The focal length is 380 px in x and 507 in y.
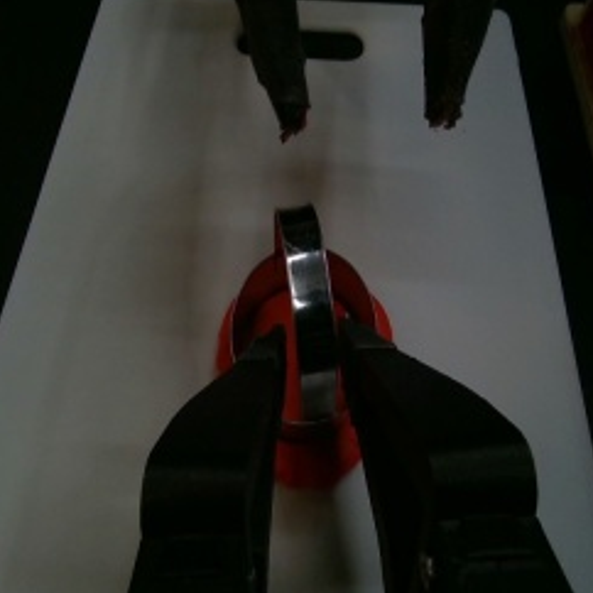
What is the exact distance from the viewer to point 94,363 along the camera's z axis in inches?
7.01

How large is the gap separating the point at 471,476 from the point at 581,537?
0.444 feet

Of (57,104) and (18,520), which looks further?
(57,104)

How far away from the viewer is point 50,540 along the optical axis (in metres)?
0.152

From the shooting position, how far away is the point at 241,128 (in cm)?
22.5

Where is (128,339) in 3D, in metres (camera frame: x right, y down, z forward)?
(-0.081, 0.015, 0.182)

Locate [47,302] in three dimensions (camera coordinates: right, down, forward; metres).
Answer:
(-0.124, 0.002, 0.188)

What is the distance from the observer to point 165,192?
21.1cm

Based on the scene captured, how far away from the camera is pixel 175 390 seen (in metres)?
0.177

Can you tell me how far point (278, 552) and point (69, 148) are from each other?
0.199 meters

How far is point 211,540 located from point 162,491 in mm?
11

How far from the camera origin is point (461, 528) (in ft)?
0.231

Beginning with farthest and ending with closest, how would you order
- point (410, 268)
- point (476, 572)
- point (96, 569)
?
point (410, 268), point (96, 569), point (476, 572)

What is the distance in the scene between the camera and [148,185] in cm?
21.2

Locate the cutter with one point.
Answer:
(305, 278)

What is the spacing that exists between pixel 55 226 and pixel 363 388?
0.181 metres

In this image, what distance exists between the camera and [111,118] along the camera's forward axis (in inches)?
8.90

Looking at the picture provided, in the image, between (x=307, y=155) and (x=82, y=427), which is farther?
(x=307, y=155)
